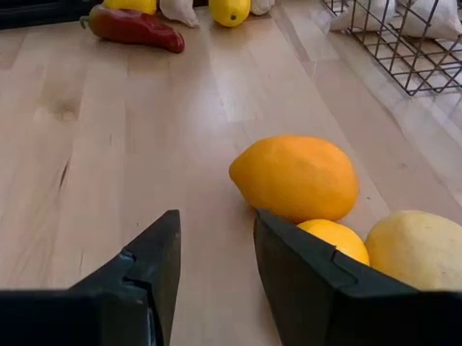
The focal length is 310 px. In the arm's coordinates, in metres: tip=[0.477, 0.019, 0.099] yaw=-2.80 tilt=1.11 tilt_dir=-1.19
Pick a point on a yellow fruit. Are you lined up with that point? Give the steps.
Yellow fruit: at (294, 176)
Where the gripper would land if lowered vertically: (216, 317)
Gap right in the picture ≈ 0.050 m
Gap up in the picture ≈ 0.062 m
Picture right, in the arm's axes = (cos(yaw), sin(yaw)) = (cos(-2.80), sin(-2.80)) = (-0.942, -0.335)
Picture up, in the arm's axes = (-sin(yaw), cos(yaw)) = (0.335, -0.942)
Move = gap right * picture right + gap up * picture up = 0.050 * (-0.942, -0.335) + 0.062 * (0.335, -0.942) = (-0.026, -0.075) m
Goal = tip + move = (0.477, 0.019) + (-0.026, -0.075) = (0.451, -0.056) m
Distance to move = sqrt((-0.026)^2 + (-0.075)^2) = 0.079 m
Lined up (within 0.02 m)? 0.079 >= 0.02, so no
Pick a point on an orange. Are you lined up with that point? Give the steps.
Orange: at (332, 232)
Where the gripper would land if lowered vertically: (216, 317)
Gap right in the picture ≈ 0.063 m
Gap up in the picture ≈ 0.028 m
Picture right, in the arm's axes = (cos(yaw), sin(yaw)) = (cos(-2.80), sin(-2.80)) = (-0.942, -0.335)
Picture up, in the arm's axes = (-sin(yaw), cos(yaw)) = (0.335, -0.942)
Move = gap right * picture right + gap up * picture up = 0.063 * (-0.942, -0.335) + 0.028 * (0.335, -0.942) = (-0.050, -0.047) m
Goal = tip + move = (0.477, 0.019) + (-0.050, -0.047) = (0.427, -0.028) m
Distance to move = sqrt((-0.050)^2 + (-0.047)^2) = 0.069 m
Lined up (within 0.02 m)? 0.069 >= 0.02, so no
